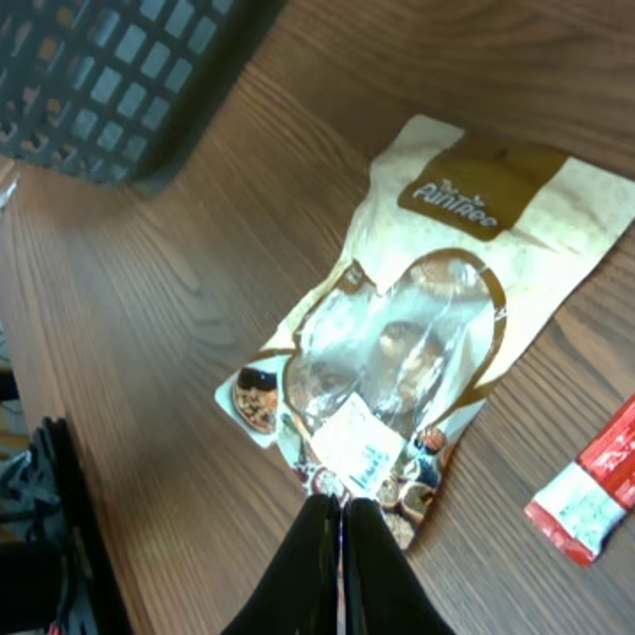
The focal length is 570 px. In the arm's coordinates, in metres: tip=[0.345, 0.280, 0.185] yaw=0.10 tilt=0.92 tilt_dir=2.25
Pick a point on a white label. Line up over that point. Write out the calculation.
White label: at (357, 447)
Spot straight below the gripper: (602, 506)
Offset right in the picture ≈ -0.112 m
Offset up in the picture ≈ 0.027 m
Picture right, in the arm's axes = (cos(yaw), sin(yaw)) = (cos(0.10), sin(0.10)) = (0.995, 0.100)
Picture up, in the arm's axes = (-sin(yaw), cos(yaw)) = (-0.100, 0.995)
Move = offset right × picture right + offset up × picture up = -0.112 × (0.995, 0.100) + 0.027 × (-0.100, 0.995) = (-0.114, 0.016) m
New position = tip + move = (0.345, 0.280) + (-0.114, 0.016) = (0.231, 0.296) m
Distance to move = √((-0.114)² + 0.016²) = 0.115 m
Lined up to begin with (within 0.02 m)? 0.115 ≥ 0.02, so no
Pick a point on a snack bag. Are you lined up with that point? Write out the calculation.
Snack bag: at (489, 219)
Spot straight below the gripper: (602, 506)
Offset right in the picture ≈ -0.035 m
Offset up in the picture ≈ 0.137 m
Picture right, in the arm's axes = (cos(yaw), sin(yaw)) = (cos(0.10), sin(0.10)) = (0.995, 0.100)
Picture up, in the arm's axes = (-sin(yaw), cos(yaw)) = (-0.100, 0.995)
Move = offset right × picture right + offset up × picture up = -0.035 × (0.995, 0.100) + 0.137 × (-0.100, 0.995) = (-0.049, 0.133) m
New position = tip + move = (0.345, 0.280) + (-0.049, 0.133) = (0.296, 0.413) m
Distance to move = √((-0.049)² + 0.133²) = 0.142 m
Lined up (within 0.02 m)? 0.142 ≥ 0.02, so no
